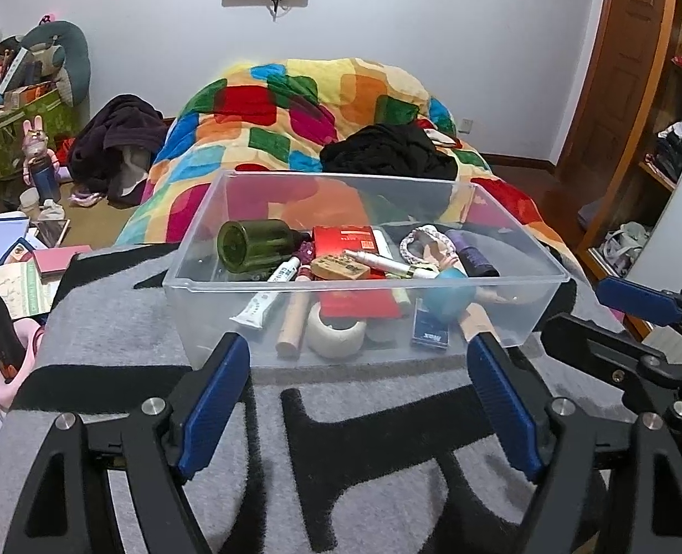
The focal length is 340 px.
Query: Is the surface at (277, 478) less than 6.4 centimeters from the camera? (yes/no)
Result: No.
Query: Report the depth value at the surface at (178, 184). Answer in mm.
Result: 548
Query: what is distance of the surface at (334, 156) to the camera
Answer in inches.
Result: 29.4
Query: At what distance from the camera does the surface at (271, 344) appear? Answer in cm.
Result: 20.1
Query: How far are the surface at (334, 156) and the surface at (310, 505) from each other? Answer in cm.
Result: 71.7
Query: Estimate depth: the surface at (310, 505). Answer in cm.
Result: 14.7
